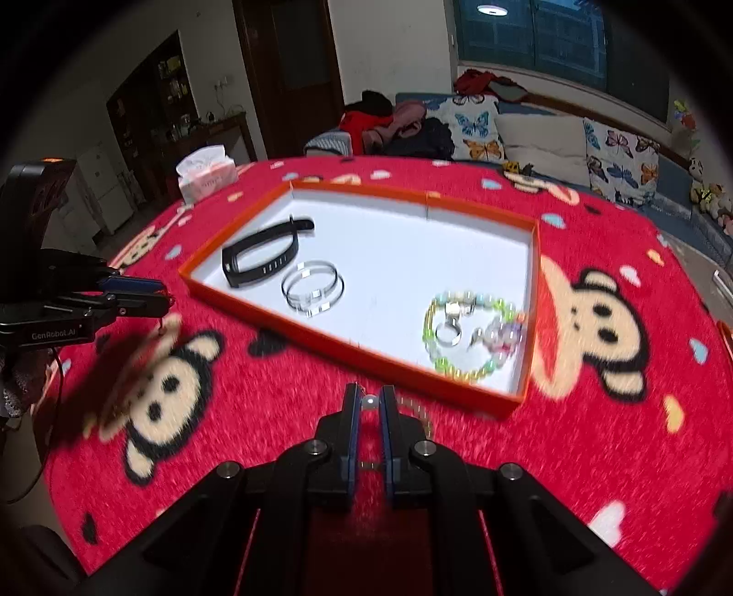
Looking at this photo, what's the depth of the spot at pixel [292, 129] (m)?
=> I'd say 2.096 m.
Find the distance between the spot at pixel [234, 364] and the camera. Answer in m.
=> Looks like 0.192 m.
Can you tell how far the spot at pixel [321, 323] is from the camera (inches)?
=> Around 8.2 in.
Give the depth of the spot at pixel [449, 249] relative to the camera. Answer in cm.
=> I'd say 25.1 cm.
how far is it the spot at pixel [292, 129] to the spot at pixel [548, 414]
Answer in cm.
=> 275.9 cm or so.
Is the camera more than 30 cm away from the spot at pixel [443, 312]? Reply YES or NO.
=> NO
